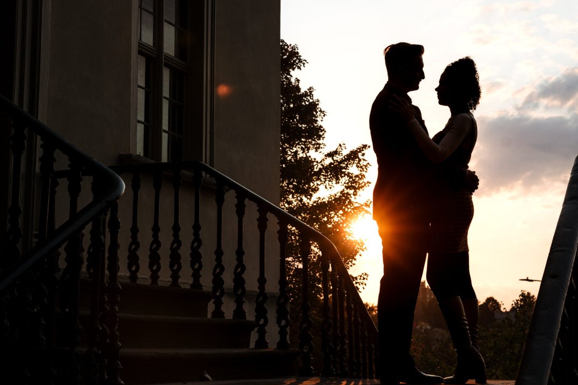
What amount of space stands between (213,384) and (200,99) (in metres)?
4.45

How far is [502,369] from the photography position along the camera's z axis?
44719 millimetres

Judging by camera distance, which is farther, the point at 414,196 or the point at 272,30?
the point at 272,30

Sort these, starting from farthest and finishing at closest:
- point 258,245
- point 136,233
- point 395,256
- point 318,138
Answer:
1. point 318,138
2. point 258,245
3. point 136,233
4. point 395,256

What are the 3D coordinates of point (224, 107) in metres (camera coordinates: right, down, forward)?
(-0.69, -0.91, 9.33)

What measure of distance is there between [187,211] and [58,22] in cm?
233

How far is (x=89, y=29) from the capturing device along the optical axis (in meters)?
7.23

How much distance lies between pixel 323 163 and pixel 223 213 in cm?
2227

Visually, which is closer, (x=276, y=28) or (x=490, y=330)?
(x=276, y=28)

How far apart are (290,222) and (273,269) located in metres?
3.09

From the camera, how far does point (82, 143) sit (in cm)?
705

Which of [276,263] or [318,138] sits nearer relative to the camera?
[276,263]

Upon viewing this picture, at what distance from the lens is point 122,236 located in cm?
745

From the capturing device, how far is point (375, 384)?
5171mm

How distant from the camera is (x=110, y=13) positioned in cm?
751

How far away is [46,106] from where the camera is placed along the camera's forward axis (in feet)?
21.5

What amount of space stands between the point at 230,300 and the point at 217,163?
1436mm

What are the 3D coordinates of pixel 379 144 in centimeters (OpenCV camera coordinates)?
(47, -25, 459)

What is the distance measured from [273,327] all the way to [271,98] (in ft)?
8.85

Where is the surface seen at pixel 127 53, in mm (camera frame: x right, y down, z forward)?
(-1430, -1229, 7711)

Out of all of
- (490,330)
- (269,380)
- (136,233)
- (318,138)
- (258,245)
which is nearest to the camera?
(269,380)

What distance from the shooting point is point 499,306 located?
7868cm

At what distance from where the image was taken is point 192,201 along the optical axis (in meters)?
8.48
